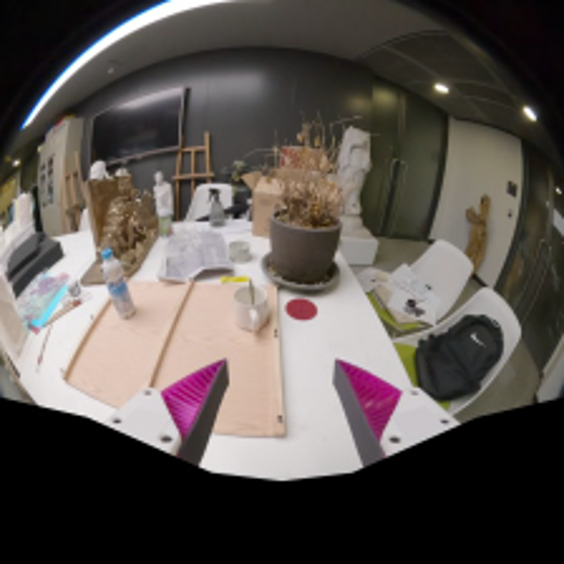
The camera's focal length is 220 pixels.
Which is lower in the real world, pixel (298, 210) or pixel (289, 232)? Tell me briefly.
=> It's pixel (289, 232).
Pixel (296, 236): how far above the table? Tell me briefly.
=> Its height is 0.176 meters.
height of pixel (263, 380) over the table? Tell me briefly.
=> It's 0.000 meters up.
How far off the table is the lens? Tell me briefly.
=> The camera is at 0.413 meters.
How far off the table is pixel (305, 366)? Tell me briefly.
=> It's 0.000 meters up.
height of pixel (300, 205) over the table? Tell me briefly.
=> It's 0.245 meters up.
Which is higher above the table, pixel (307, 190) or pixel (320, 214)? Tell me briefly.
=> It's pixel (307, 190).
